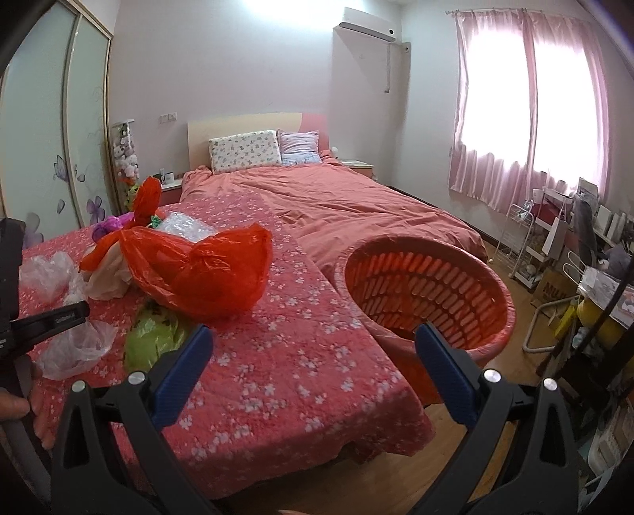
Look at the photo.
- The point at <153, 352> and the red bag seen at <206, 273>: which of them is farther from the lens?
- The red bag seen at <206, 273>.
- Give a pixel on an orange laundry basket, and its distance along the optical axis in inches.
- <428, 285>, 18 in
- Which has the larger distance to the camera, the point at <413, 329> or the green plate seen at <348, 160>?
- I'd need a view that shows the green plate, and this one doesn't.
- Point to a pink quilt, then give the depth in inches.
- <349, 198>, 56 in
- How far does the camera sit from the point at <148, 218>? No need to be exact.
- 11 in.
